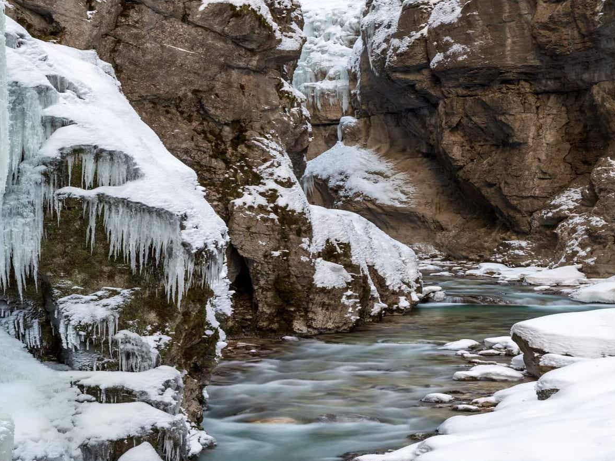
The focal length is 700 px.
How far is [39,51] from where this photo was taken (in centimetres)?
757

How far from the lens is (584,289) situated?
1968cm

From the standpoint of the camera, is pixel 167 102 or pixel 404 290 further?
pixel 404 290

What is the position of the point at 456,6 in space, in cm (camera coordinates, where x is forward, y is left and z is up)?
(2754, -583, 880)

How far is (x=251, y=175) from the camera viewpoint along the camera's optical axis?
14045mm

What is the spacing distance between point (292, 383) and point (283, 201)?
4.52 metres

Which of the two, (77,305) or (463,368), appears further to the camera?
(463,368)

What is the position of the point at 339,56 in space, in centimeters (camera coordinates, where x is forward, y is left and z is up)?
(4068, -183, 1005)

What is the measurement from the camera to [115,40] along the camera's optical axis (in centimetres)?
1277

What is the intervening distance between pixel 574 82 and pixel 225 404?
71.2ft

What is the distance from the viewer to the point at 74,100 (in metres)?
7.37

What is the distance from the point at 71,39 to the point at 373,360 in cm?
739

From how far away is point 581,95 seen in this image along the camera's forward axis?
27.1 m

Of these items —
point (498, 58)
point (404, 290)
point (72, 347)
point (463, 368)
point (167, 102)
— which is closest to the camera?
point (72, 347)

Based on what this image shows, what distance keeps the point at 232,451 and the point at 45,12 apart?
25.8 feet

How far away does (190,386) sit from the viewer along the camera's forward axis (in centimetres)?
747

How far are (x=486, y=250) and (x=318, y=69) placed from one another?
16107 mm

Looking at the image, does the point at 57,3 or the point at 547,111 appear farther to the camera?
the point at 547,111

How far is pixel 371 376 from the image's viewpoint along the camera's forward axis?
11.0 meters

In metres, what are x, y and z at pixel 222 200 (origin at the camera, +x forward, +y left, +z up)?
(13.47, 1.63, 0.57)

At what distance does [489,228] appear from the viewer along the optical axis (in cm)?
3042

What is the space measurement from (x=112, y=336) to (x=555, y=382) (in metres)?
4.73

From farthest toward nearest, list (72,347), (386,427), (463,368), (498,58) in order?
(498,58) > (463,368) > (386,427) > (72,347)
